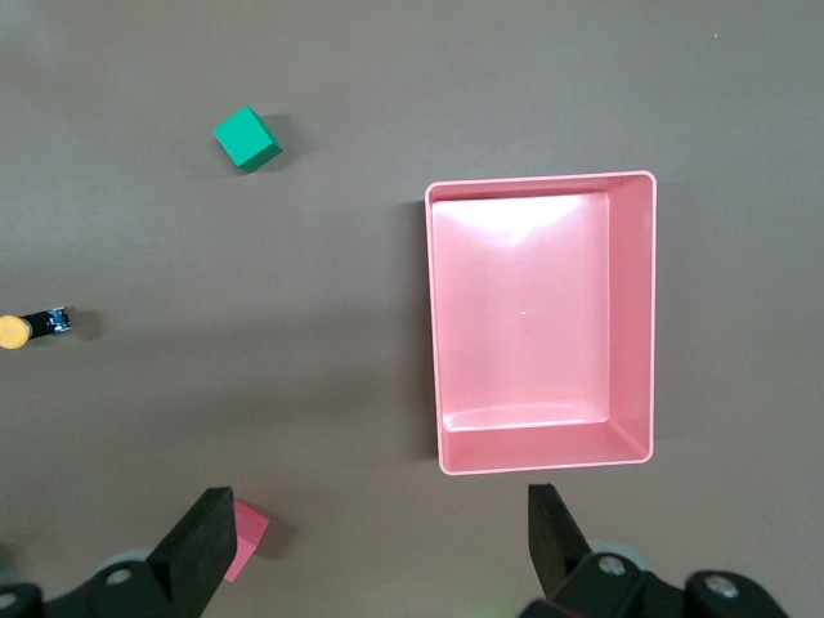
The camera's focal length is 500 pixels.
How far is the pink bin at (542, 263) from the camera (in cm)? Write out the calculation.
Real size ≈ 25.4 cm
Edges: (433, 329), (653, 317)
Size in pixels = √((653 − 433)² + (329 − 317)²) = 220 px
Distance from the camera = focal length × real size / size in pixels = 500 × 25.4 / 220 = 57.7 cm
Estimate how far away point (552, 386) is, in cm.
64.6
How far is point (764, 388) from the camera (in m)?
0.647
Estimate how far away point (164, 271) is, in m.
0.617
